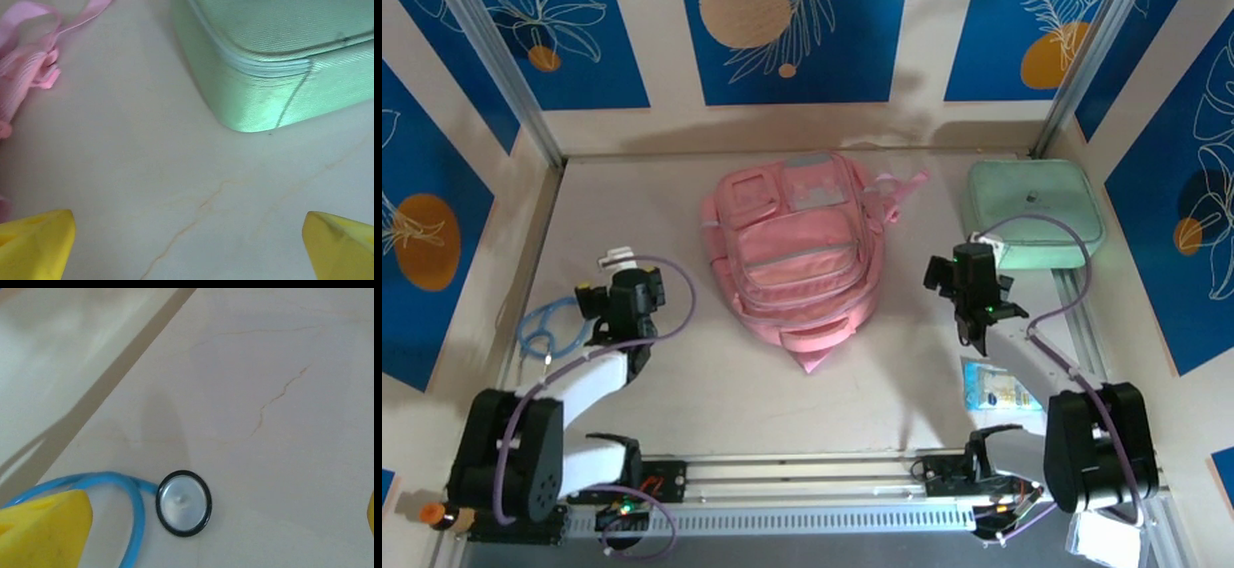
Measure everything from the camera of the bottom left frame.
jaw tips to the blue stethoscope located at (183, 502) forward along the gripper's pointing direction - 8.1cm
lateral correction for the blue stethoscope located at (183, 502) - Left
